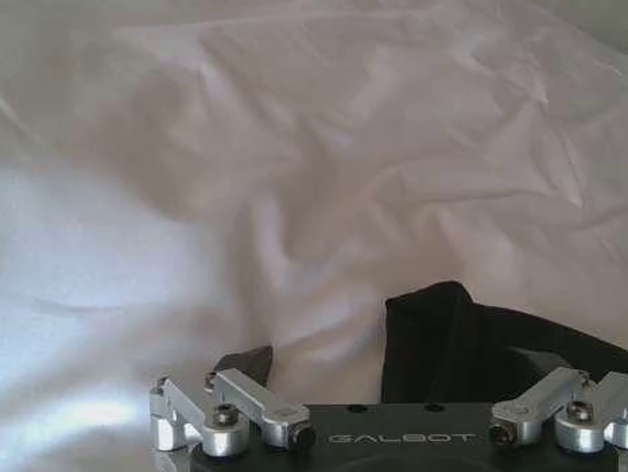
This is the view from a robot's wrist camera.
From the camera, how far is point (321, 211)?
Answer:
10.4 inches
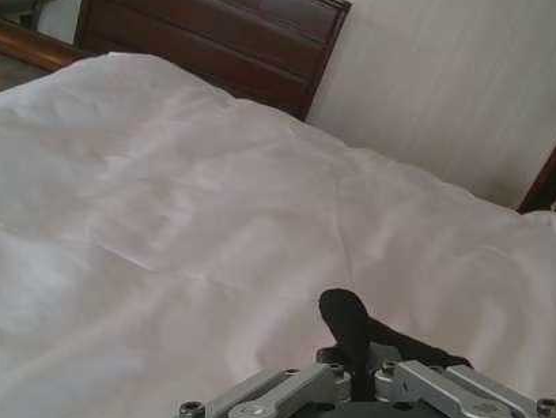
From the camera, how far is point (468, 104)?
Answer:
123.8 inches
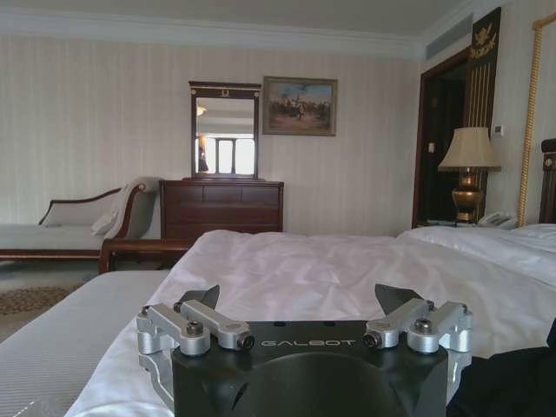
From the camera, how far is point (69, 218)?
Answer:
134.0 inches
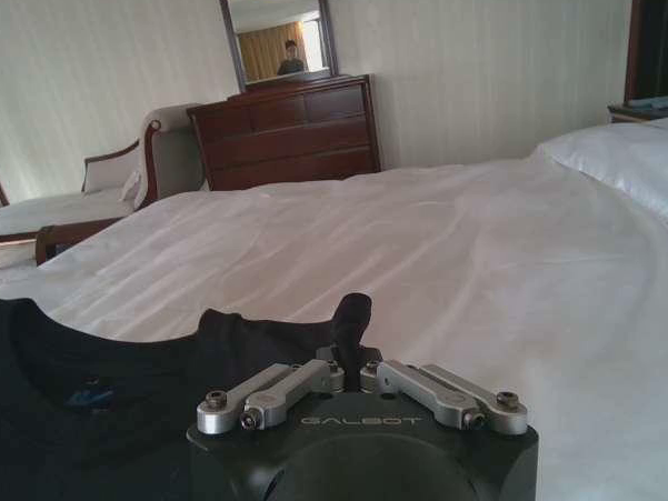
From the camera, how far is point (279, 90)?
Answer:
103.5 inches
